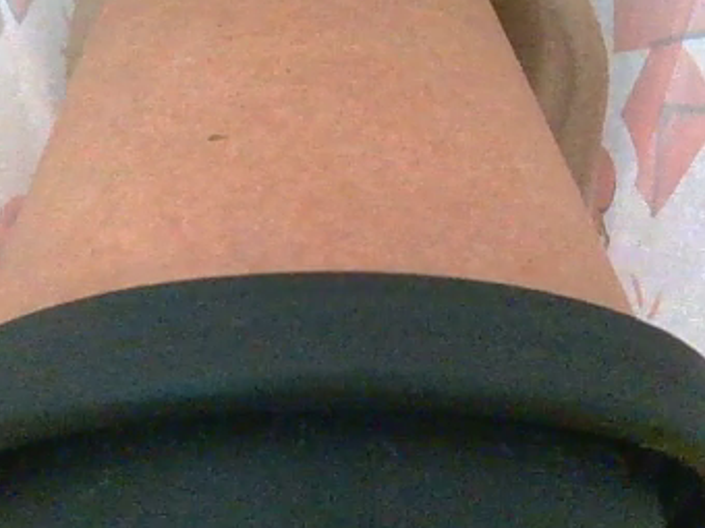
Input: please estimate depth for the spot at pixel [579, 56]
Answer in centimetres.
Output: 16.1 cm
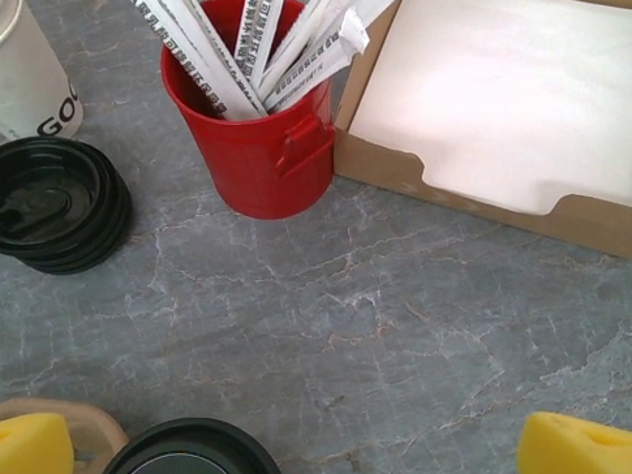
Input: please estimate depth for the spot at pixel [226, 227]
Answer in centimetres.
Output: 36.5 cm
